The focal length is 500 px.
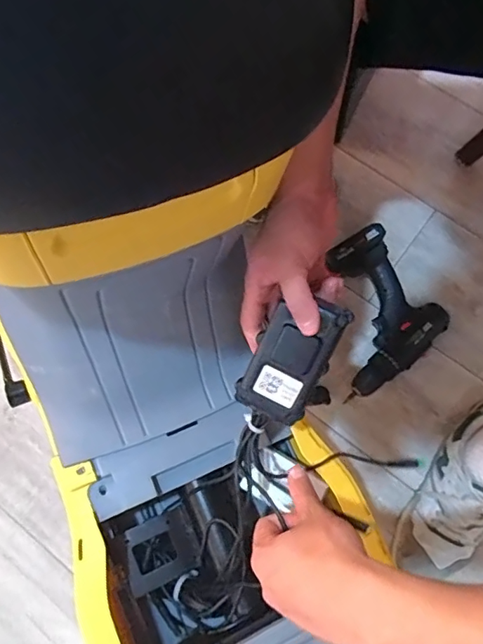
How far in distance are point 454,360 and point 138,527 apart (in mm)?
517

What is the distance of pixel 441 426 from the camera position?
0.744 metres

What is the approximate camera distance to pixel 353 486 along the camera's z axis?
1.725 ft

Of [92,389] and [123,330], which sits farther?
[92,389]

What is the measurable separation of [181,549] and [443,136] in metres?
0.768

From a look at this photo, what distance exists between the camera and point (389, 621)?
275mm

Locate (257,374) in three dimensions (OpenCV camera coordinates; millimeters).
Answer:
(14, 43, 412)

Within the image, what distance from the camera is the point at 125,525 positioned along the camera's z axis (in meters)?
0.522

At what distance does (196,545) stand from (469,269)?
1.919 ft

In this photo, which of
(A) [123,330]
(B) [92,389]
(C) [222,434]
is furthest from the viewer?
(C) [222,434]

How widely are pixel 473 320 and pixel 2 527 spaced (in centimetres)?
78.6

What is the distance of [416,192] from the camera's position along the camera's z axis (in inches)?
32.81

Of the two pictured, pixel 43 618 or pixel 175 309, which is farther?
pixel 43 618

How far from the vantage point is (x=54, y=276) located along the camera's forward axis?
0.916 ft

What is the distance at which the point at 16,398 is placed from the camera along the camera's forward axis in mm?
509

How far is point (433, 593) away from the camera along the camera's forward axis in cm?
27.1

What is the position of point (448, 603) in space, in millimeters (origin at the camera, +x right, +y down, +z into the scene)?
(108, 148, 263)

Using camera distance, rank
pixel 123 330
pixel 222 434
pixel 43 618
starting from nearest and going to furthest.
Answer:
pixel 123 330
pixel 222 434
pixel 43 618

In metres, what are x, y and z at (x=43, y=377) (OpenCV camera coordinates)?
(-0.180, 0.051, 0.455)

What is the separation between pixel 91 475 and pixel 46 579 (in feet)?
1.137

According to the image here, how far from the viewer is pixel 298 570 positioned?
329 mm

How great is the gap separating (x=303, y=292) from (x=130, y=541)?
12.97 inches

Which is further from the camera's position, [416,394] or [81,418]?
[416,394]
